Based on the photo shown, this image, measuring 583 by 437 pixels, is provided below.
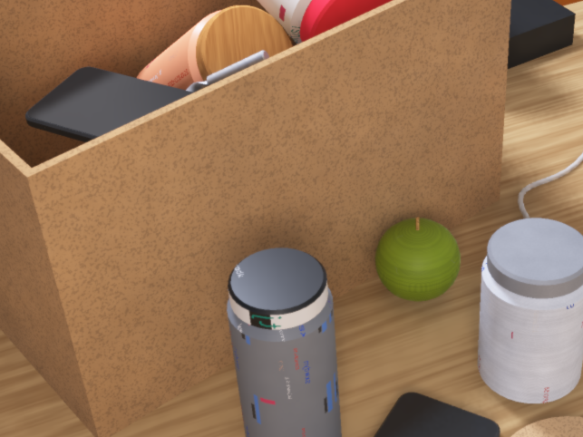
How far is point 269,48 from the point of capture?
80.8cm

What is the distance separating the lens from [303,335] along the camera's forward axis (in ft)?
2.031

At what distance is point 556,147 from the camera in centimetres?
96.2

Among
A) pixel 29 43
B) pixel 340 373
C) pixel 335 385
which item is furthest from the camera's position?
pixel 29 43

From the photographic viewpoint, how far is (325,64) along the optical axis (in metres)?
0.708

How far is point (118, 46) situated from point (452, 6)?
296 mm

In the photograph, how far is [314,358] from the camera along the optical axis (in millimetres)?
634

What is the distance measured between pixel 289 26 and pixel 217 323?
0.722 ft

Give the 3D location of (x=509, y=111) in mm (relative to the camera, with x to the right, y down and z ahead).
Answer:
(197, -97, 1010)

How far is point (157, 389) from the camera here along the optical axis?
0.752 meters

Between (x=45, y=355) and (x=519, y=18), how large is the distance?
1.876ft

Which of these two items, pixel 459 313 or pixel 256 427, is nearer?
pixel 256 427

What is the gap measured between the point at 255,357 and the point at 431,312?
0.221m

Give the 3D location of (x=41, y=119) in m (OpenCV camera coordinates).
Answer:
(-0.172, -0.068, 0.770)

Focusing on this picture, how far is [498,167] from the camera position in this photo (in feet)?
2.912

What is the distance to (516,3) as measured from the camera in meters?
1.092

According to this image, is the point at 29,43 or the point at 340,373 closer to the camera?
the point at 340,373
